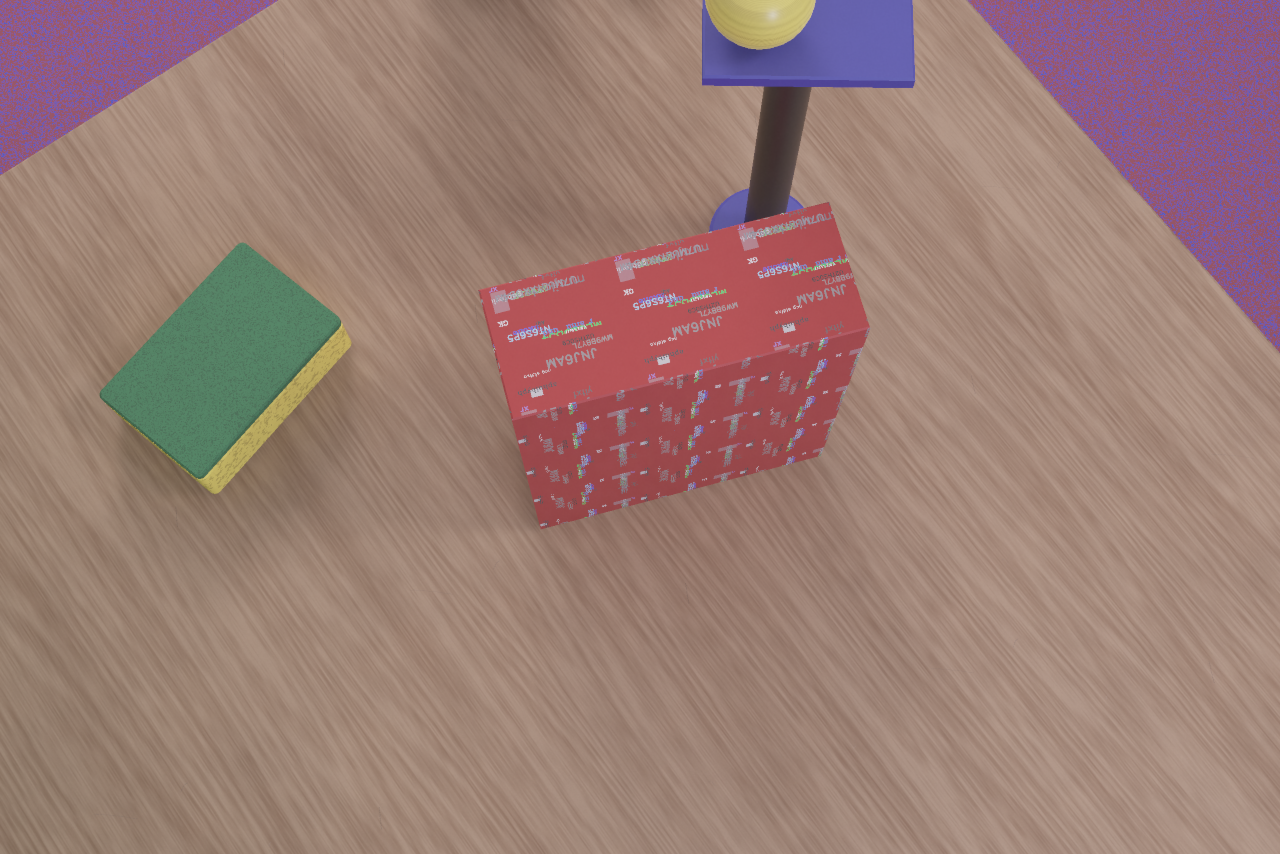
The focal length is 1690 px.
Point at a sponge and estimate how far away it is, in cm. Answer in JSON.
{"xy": [227, 367], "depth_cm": 88.0}
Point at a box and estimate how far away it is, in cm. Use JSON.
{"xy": [677, 362], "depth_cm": 70.4}
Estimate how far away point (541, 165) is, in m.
0.954
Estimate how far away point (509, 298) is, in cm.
71.2
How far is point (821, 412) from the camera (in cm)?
81.9
